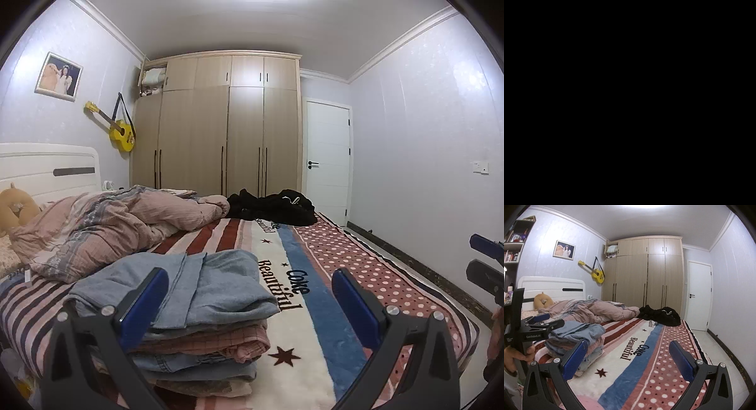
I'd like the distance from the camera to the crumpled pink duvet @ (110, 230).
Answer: around 61 cm
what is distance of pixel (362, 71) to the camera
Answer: around 197 cm
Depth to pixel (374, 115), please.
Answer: around 199 cm
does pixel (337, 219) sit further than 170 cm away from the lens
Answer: yes
